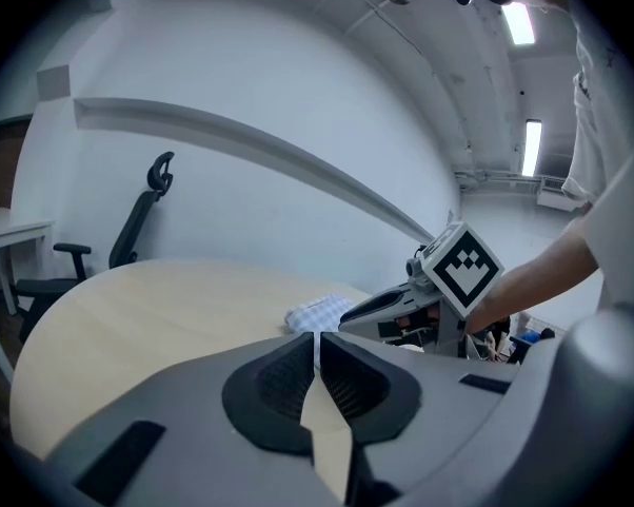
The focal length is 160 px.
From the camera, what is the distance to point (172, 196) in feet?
2.348

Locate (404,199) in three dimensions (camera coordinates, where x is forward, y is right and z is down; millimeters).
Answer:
(1657, 1012, -620)

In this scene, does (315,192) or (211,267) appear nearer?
(211,267)

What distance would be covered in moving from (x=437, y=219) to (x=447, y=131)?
1508 mm

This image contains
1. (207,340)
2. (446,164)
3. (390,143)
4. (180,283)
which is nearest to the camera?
(207,340)

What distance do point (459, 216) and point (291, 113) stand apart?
4388mm

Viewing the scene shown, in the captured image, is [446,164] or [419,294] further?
[446,164]

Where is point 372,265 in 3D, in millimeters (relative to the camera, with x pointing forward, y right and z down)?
(1783, 637, 134)

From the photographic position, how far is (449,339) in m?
0.130

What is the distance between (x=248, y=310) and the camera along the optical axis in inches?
13.37

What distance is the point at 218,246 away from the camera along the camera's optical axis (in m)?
0.923

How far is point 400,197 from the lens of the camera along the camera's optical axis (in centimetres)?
160.7

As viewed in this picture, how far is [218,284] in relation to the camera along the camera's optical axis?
0.424 meters

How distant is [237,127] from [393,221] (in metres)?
1.839

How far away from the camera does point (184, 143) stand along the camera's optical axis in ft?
2.222

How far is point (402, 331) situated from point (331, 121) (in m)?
1.374

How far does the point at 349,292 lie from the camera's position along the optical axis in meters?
0.693

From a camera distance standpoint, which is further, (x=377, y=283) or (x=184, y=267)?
(x=377, y=283)

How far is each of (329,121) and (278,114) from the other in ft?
1.300

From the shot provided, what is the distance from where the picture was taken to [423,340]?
6.39 inches

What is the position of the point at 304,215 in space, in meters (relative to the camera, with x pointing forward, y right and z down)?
(1.211, -0.093, -0.293)

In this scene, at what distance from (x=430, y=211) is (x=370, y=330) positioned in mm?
2647

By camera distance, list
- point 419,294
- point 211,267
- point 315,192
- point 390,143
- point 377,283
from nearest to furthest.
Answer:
point 419,294 < point 211,267 < point 315,192 < point 390,143 < point 377,283
